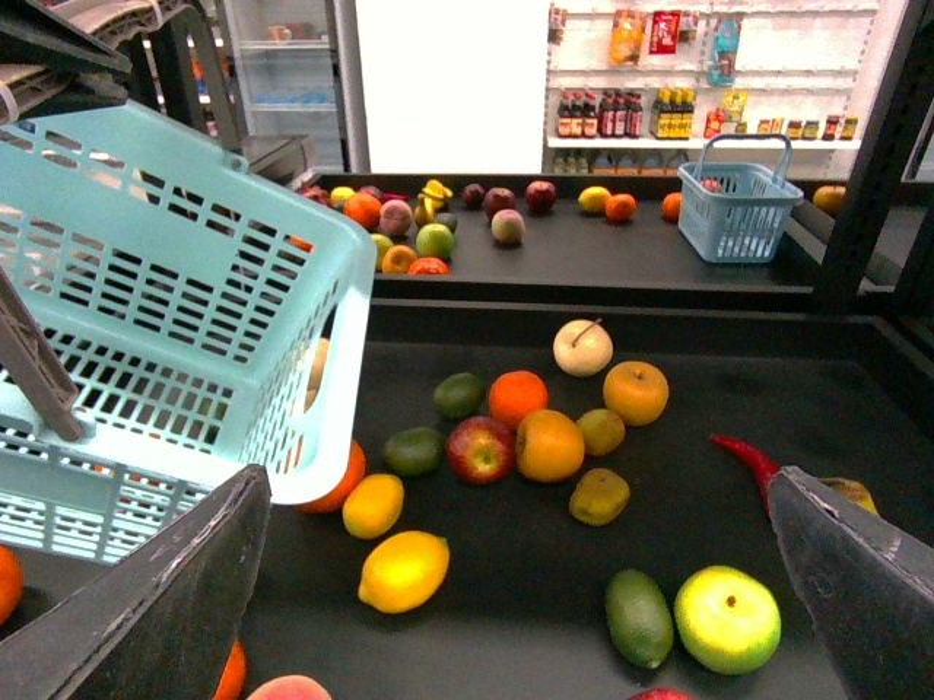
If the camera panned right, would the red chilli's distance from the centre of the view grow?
no
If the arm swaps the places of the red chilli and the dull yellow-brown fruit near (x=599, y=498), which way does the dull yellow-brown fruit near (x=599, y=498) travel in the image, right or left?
right
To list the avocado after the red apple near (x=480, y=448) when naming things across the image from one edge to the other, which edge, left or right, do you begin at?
left
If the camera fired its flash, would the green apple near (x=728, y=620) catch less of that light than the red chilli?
no
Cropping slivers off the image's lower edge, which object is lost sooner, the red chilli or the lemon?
the lemon
